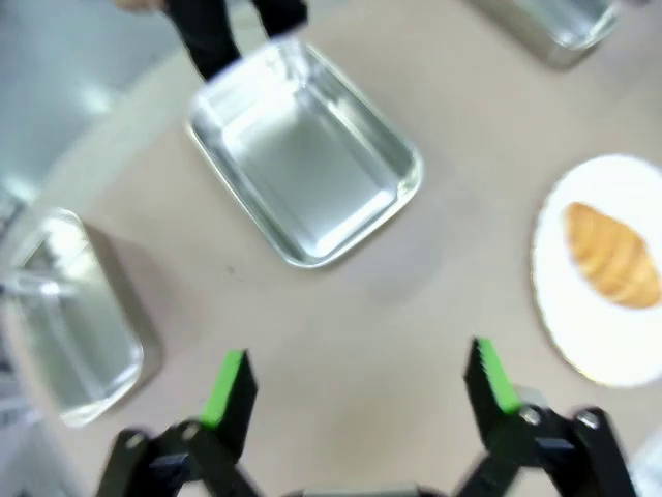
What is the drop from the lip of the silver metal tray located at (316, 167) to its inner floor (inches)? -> 2.0
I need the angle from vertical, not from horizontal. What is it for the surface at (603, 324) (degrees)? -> 86
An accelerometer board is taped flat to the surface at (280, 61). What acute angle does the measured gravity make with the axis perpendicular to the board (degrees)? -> 71
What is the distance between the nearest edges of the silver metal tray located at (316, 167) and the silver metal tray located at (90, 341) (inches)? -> 5.2
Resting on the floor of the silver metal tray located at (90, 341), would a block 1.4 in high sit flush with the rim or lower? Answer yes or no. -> yes
